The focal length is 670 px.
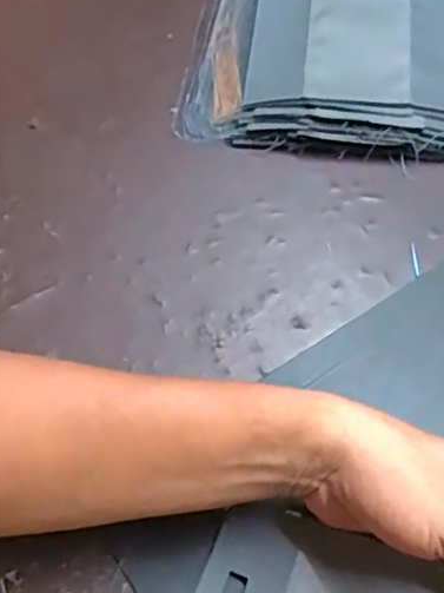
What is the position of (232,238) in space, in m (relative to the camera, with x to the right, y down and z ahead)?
(0.008, -0.041, 0.494)

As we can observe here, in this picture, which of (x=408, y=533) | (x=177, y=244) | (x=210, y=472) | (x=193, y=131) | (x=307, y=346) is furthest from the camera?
(x=193, y=131)

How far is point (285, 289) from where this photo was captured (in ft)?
1.525

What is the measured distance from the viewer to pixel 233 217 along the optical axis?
50.2cm

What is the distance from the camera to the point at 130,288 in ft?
1.560

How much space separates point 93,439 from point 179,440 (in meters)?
0.040

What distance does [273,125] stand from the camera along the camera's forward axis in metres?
0.533

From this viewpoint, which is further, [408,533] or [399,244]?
[399,244]

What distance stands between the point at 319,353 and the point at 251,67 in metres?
0.260

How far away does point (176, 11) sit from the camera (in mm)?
645

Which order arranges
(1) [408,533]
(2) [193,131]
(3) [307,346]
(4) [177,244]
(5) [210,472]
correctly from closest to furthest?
1. (1) [408,533]
2. (5) [210,472]
3. (3) [307,346]
4. (4) [177,244]
5. (2) [193,131]

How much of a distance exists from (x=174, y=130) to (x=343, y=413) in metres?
0.329

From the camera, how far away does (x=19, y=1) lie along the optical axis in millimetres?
1050

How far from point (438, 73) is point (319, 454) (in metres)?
0.362

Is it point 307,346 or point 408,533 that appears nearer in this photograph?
point 408,533

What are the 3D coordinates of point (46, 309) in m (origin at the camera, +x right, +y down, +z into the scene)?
(-0.122, 0.010, 0.474)

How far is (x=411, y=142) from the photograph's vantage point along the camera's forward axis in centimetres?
51.7

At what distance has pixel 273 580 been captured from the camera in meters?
0.345

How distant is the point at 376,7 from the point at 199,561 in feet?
1.555

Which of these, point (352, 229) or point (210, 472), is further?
point (352, 229)

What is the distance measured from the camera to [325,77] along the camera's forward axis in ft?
1.777

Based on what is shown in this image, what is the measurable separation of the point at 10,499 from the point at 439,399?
256mm

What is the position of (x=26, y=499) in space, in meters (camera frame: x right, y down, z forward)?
(-0.092, 0.095, 0.310)
